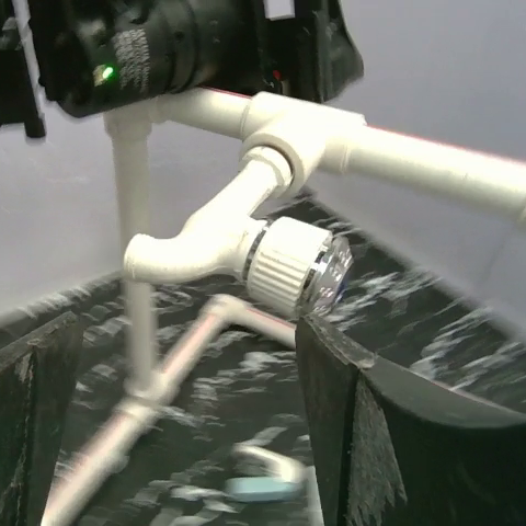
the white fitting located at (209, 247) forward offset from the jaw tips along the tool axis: 4.7 cm
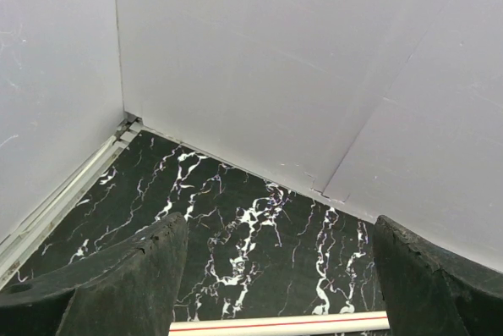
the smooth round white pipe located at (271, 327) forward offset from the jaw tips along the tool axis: 7.3 cm
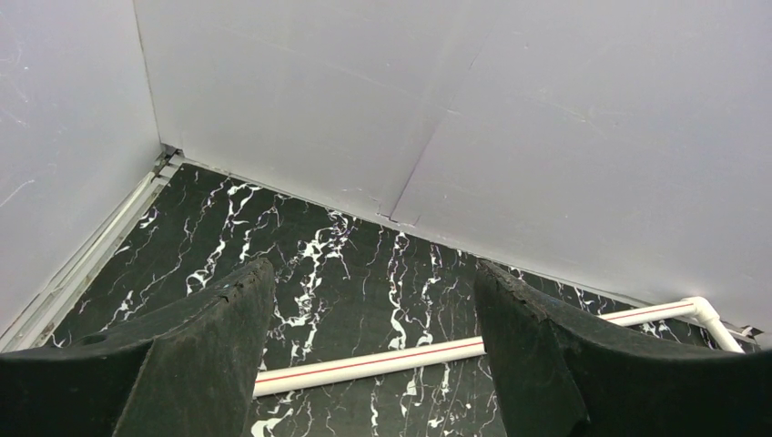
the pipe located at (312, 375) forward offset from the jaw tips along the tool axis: 7.3 cm
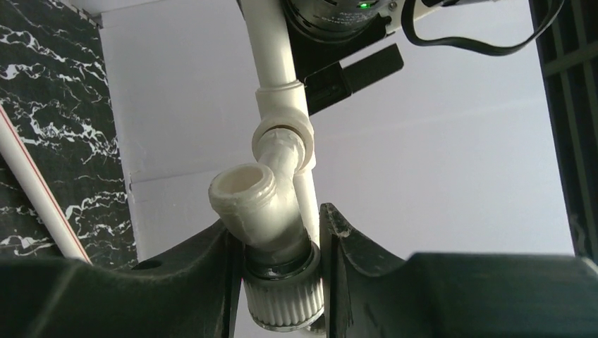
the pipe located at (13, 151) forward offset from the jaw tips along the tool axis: 19.2 cm
